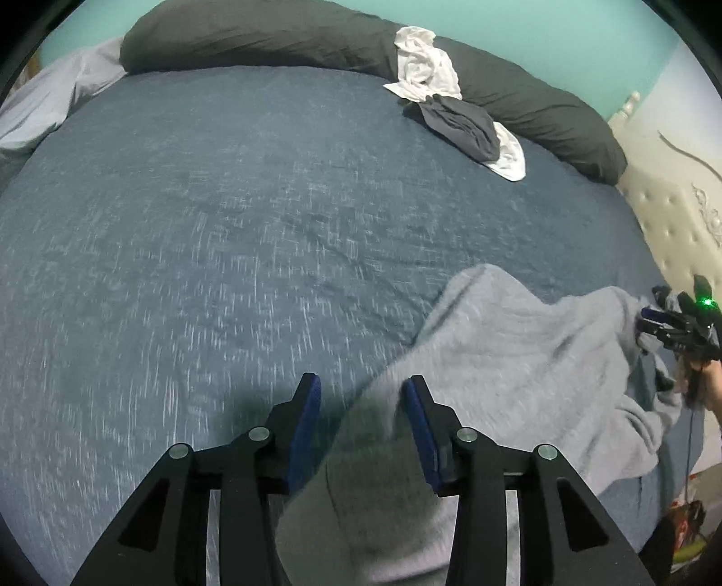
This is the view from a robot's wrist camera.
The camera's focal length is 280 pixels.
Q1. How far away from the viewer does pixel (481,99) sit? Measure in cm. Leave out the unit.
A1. 56.0

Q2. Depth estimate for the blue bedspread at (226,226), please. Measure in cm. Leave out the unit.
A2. 21.9

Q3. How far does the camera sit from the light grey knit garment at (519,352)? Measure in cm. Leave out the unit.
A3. 20.2

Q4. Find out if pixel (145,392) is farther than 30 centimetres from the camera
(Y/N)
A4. N

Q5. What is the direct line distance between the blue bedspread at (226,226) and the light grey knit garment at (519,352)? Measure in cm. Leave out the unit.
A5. 27.4

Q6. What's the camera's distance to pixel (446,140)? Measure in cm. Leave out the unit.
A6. 44.1

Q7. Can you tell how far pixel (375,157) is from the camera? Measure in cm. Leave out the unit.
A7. 33.2

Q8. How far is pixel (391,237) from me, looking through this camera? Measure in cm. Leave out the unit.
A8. 26.6

